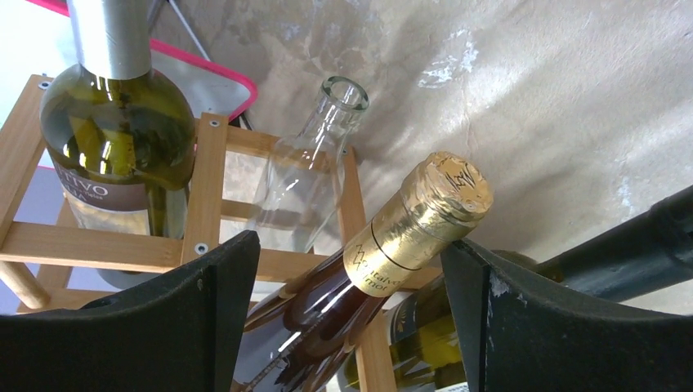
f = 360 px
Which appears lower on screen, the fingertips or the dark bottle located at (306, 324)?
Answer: The dark bottle located at (306, 324) is lower in the image.
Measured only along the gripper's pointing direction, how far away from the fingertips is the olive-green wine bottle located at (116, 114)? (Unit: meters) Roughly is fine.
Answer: Along the tool axis, the olive-green wine bottle located at (116, 114) sits beyond the tool tip by 0.06 m.
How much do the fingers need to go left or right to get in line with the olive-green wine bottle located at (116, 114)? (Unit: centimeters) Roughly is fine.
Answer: The lateral shift required before the jaws line up with the olive-green wine bottle located at (116, 114) is 11 cm to the left.
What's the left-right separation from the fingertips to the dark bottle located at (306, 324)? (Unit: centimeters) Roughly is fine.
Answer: Seen from the wrist camera, the dark bottle located at (306, 324) is offset from the fingertips by 2 cm to the left.
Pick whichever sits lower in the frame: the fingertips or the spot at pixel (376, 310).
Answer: The spot at pixel (376, 310) is lower in the frame.
